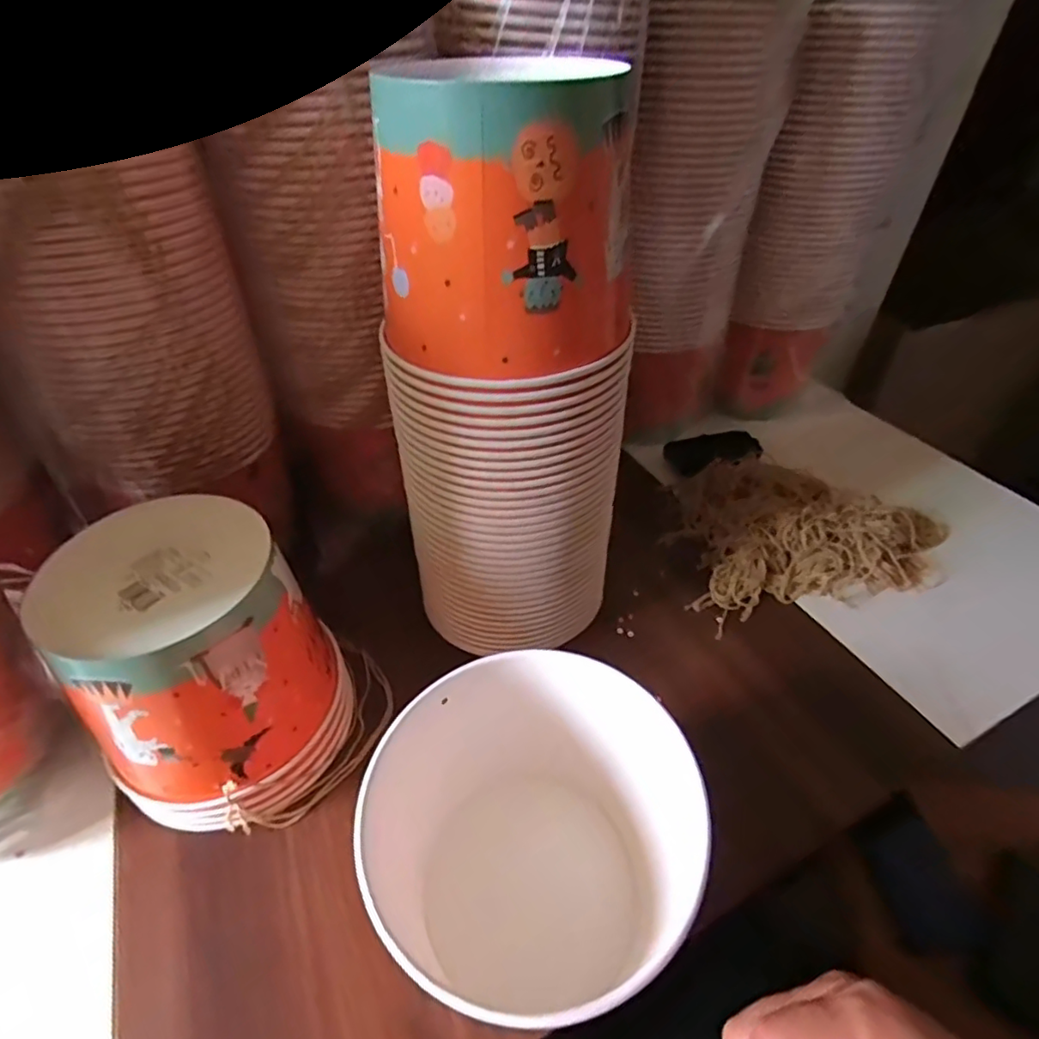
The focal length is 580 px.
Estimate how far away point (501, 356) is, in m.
0.338
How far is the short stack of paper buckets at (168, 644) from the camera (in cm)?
39.2
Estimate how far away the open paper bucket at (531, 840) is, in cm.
32.7
